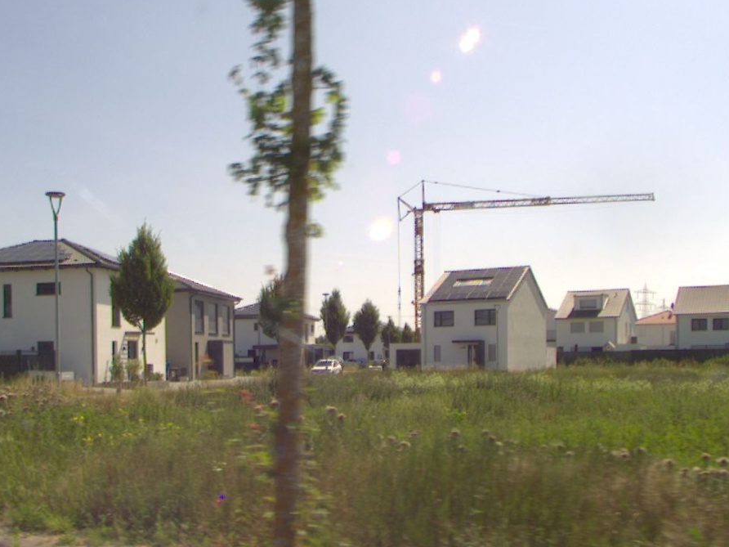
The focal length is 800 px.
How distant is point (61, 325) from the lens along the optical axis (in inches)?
1607

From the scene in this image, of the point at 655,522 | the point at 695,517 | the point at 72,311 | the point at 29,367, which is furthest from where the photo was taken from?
the point at 72,311

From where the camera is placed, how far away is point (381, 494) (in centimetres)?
584

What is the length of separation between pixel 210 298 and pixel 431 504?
54.9 m

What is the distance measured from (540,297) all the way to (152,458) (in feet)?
239

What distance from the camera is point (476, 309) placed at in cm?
6945

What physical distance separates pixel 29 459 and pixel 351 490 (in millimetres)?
3147

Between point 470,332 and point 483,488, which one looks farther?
point 470,332

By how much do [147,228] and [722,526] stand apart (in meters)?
24.3

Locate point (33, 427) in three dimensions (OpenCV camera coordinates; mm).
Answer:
(-3827, 1685, 8802)

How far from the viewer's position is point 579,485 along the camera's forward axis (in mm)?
5147

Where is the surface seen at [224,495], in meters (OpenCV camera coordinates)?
(-1.13, 1.71, 6.25)

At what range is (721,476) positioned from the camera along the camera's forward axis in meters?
6.48

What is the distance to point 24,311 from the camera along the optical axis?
41.2 m

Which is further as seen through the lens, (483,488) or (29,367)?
(29,367)

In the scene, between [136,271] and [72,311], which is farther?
[72,311]

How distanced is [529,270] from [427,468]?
69822 mm

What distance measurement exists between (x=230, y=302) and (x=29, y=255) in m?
22.8

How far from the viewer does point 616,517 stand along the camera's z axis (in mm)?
5263

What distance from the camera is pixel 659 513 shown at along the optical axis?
5.56 m

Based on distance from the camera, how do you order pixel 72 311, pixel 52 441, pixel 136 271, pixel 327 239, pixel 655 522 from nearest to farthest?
pixel 327 239, pixel 655 522, pixel 52 441, pixel 136 271, pixel 72 311

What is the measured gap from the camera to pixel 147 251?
26994 millimetres

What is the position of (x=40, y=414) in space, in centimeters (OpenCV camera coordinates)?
(-424, 174, 998)
